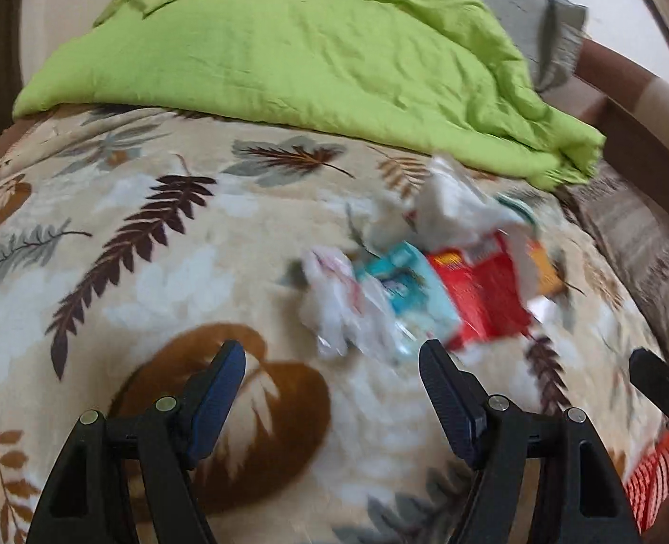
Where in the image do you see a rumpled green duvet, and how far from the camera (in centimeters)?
(297,46), 36.4 centimeters

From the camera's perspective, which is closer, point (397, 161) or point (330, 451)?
point (330, 451)

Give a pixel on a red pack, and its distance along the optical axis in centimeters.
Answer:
(482, 293), 20.3 centimeters

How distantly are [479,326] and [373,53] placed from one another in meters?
0.469

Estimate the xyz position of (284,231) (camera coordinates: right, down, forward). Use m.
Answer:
(-0.043, -0.034, 0.247)

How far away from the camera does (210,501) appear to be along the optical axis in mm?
104

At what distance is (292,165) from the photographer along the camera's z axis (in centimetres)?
32.2

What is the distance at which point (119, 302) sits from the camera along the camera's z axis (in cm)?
16.0

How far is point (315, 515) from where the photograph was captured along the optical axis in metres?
0.113

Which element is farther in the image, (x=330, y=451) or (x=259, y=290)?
(x=259, y=290)

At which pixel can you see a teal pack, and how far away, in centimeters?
(406,283), 19.8 centimeters

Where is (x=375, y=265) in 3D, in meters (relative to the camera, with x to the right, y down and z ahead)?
(0.031, -0.005, 0.218)

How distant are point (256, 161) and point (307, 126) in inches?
4.78

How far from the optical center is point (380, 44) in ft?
1.331

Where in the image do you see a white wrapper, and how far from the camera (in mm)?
[334,302], 173 mm

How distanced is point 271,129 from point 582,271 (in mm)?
528

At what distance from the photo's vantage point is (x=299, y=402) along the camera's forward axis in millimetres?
157

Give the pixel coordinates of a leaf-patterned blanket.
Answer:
(144, 283)

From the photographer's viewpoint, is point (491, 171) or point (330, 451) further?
point (491, 171)

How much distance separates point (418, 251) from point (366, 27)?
0.473m

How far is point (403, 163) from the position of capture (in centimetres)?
39.3

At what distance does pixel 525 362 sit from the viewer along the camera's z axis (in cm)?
21.4
